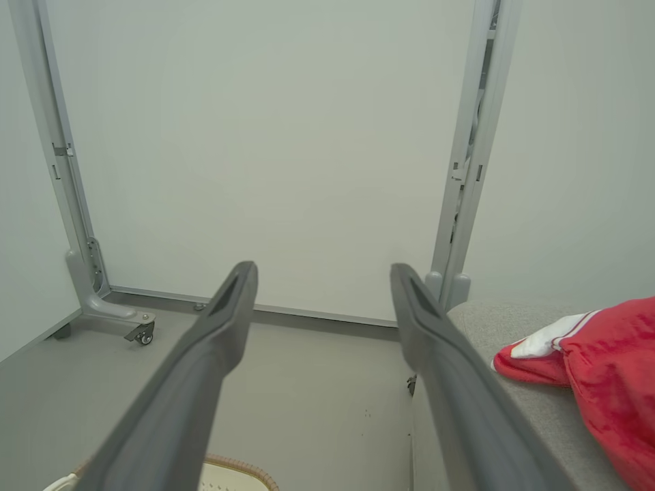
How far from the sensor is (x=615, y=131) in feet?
2.201

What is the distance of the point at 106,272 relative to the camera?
0.990m

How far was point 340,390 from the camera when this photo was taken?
775 mm

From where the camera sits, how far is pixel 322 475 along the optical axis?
598 mm

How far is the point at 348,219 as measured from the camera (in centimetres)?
81.7

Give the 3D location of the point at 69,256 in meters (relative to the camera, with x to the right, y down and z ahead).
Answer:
(-0.660, 0.027, 0.812)

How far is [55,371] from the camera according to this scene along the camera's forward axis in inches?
30.95

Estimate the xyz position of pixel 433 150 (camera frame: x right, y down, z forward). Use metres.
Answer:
(0.229, -0.206, 0.733)

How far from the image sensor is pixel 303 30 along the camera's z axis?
678 millimetres

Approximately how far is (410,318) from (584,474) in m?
0.294

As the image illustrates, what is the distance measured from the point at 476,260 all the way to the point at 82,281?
100.8 centimetres

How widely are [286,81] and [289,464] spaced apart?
77.2 cm

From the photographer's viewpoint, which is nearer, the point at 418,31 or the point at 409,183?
the point at 418,31

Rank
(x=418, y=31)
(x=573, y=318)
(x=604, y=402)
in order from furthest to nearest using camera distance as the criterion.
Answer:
1. (x=418, y=31)
2. (x=573, y=318)
3. (x=604, y=402)

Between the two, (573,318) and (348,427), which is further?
(348,427)

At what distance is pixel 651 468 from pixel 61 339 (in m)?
1.182

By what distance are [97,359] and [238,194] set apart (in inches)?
22.26

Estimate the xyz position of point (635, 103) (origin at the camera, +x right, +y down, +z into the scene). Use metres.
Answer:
(0.598, -0.275, 0.649)

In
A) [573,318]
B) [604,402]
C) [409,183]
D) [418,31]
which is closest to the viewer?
[604,402]

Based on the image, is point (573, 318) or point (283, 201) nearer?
point (573, 318)

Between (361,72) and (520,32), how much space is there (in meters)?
0.306

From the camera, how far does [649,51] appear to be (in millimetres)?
615

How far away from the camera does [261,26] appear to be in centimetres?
68.3
